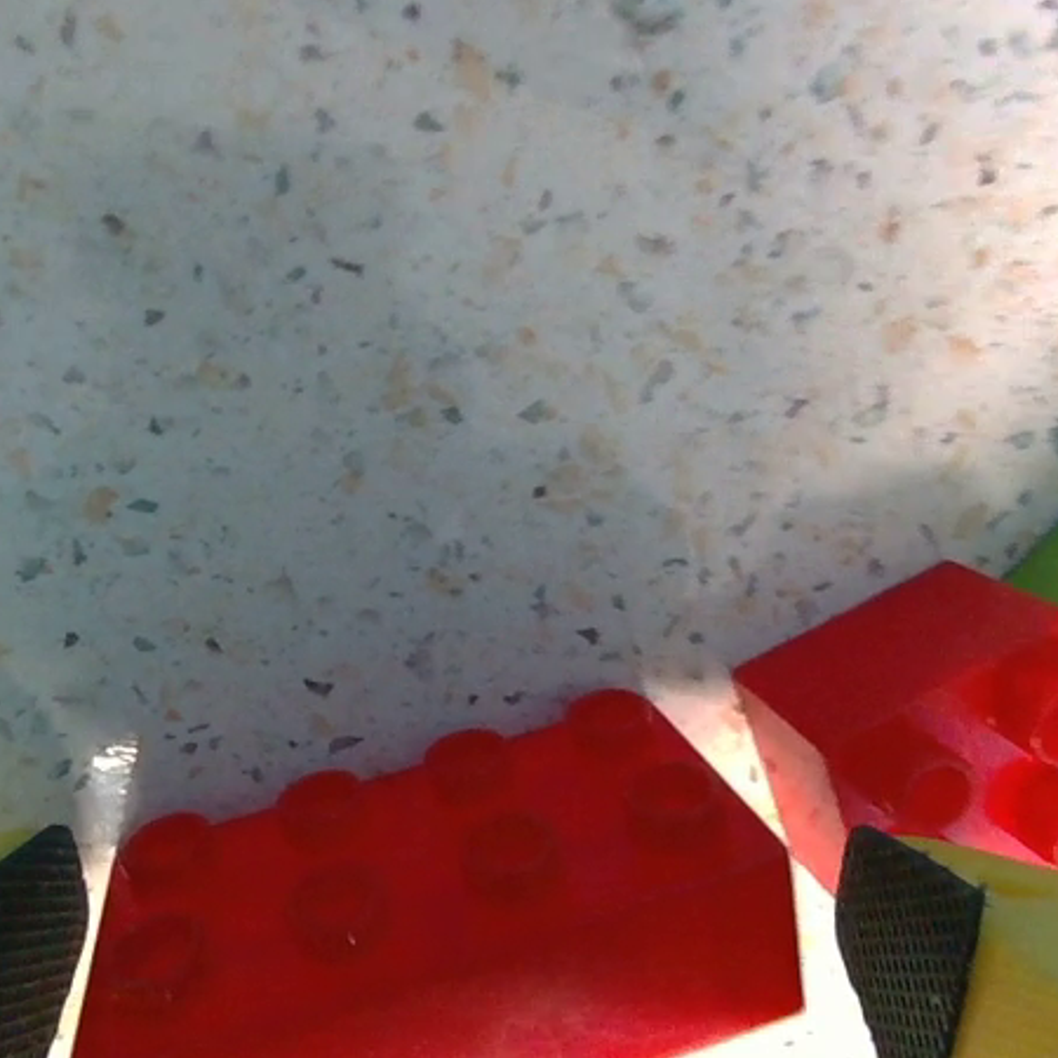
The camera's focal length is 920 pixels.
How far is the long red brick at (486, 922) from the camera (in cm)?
8.2
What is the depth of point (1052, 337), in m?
0.106
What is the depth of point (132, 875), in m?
0.092
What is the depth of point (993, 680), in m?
0.095
